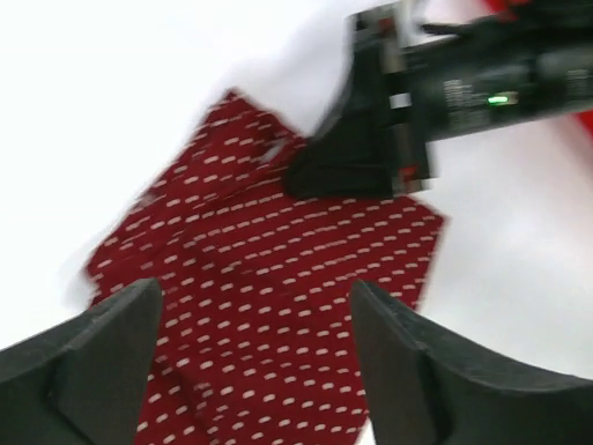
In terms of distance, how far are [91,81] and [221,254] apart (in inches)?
5.98

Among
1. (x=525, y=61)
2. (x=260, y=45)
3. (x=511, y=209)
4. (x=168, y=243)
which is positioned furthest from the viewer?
(x=511, y=209)

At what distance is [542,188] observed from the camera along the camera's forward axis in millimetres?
436

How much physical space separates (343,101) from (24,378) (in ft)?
0.746

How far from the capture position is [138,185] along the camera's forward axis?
0.987 ft

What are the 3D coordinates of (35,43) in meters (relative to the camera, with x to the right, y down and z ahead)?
(-0.178, -0.122, 0.300)

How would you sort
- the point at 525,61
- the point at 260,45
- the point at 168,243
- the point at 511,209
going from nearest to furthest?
the point at 525,61, the point at 168,243, the point at 260,45, the point at 511,209

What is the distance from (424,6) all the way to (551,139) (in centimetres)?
17.9

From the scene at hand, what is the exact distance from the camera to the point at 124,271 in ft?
0.883

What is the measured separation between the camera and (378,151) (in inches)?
10.69

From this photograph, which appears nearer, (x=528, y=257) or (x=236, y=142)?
(x=236, y=142)

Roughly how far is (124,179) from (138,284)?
0.184 meters

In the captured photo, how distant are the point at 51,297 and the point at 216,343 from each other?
105 millimetres

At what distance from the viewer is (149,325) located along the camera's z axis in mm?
135

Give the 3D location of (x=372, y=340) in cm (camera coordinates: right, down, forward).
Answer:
(1.9, 3.0, 11.6)

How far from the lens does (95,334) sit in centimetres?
9.4

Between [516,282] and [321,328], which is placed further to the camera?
[516,282]

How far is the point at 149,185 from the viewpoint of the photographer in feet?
0.992

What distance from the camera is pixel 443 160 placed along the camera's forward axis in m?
0.402

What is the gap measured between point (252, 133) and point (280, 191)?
1.79 inches

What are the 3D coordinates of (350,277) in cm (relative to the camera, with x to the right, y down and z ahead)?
(3.8, 3.9, 32.0)

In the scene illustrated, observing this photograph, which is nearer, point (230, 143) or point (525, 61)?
point (525, 61)

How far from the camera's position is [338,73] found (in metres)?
0.386
